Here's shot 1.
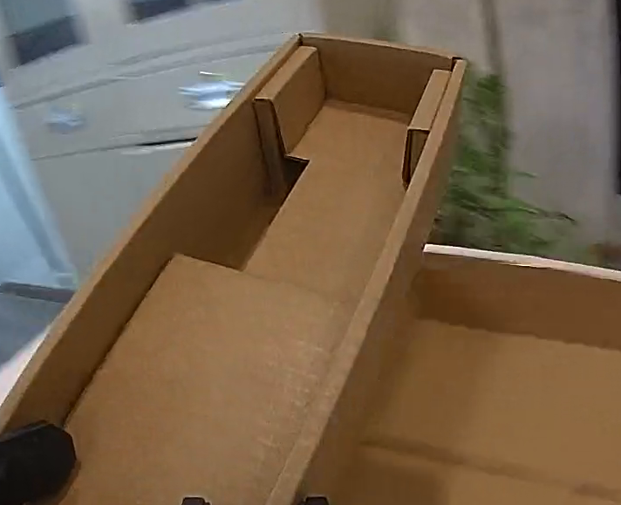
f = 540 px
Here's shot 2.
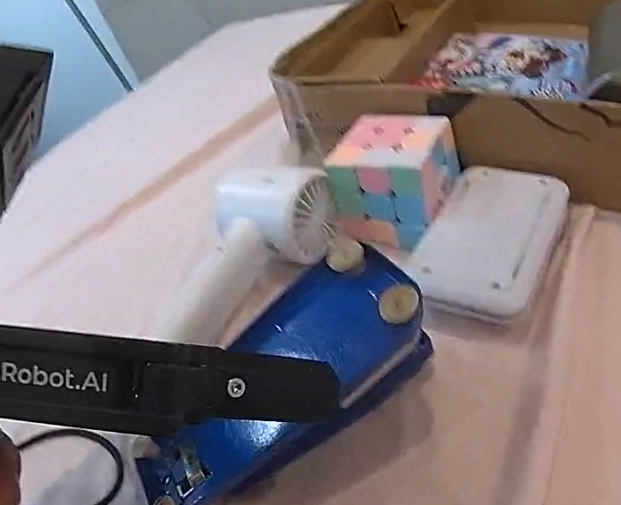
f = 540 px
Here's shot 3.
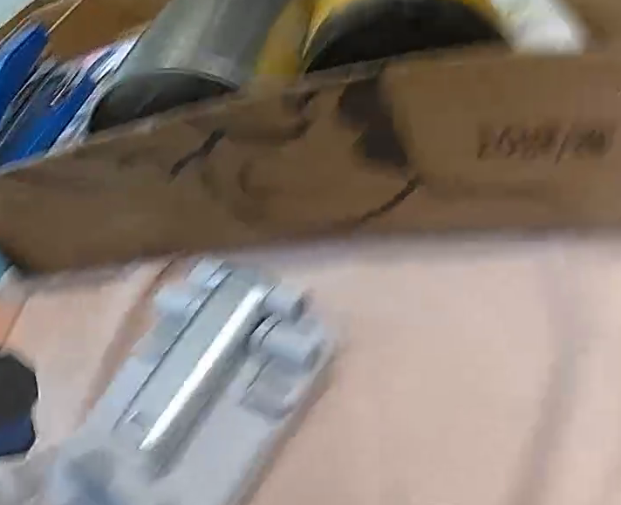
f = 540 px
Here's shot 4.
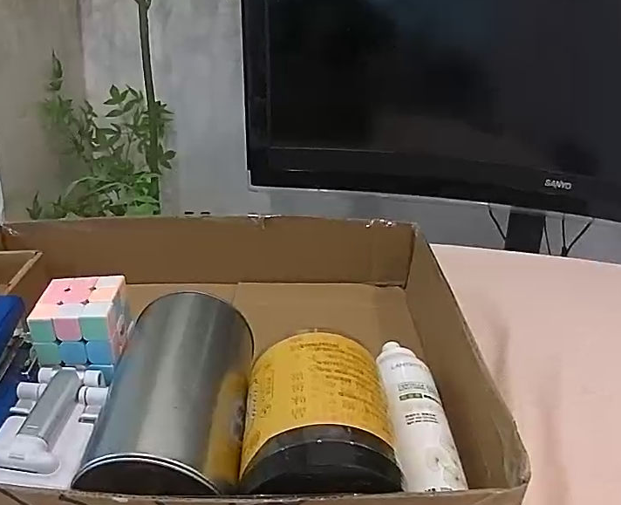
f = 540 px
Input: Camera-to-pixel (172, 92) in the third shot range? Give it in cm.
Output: 21.8cm
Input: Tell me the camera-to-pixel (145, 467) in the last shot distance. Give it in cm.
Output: 24.7cm
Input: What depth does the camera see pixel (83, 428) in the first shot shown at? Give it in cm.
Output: 15.1cm
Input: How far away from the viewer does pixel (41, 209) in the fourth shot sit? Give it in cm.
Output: 103.2cm
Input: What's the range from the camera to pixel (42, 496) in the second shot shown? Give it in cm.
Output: 25.4cm
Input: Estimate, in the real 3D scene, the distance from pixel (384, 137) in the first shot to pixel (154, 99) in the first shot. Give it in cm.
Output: 85.9cm
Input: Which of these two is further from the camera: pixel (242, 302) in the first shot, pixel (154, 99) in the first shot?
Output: Pixel (154, 99) in the first shot
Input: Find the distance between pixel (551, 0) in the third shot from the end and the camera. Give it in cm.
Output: 53.5cm
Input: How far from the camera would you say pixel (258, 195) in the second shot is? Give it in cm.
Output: 29.4cm
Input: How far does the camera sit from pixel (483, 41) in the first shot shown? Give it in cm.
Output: 106.9cm
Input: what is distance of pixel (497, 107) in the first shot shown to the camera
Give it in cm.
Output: 107.1cm
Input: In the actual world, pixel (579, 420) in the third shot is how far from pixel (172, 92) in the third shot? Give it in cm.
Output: 20.3cm
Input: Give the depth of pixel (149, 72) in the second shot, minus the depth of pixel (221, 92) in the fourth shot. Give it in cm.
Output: 24.5cm
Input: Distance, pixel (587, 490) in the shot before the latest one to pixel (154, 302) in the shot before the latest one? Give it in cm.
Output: 19.4cm
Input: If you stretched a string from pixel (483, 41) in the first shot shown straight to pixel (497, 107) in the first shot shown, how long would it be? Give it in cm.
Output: 15.0cm
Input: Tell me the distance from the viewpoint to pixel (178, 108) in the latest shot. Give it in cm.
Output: 123.8cm
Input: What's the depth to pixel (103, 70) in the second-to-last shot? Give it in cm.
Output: 34.0cm
